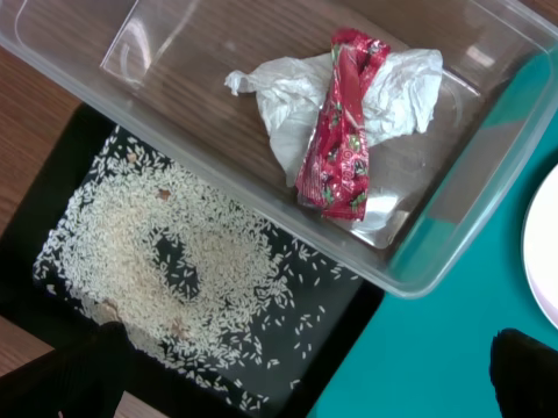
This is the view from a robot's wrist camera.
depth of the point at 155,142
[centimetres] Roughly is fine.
23
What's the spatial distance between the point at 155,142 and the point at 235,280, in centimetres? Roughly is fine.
14
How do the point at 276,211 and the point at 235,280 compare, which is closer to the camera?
point at 276,211
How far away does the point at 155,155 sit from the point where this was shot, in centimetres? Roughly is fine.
33
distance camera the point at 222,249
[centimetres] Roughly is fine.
32
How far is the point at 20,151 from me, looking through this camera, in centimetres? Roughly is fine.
34
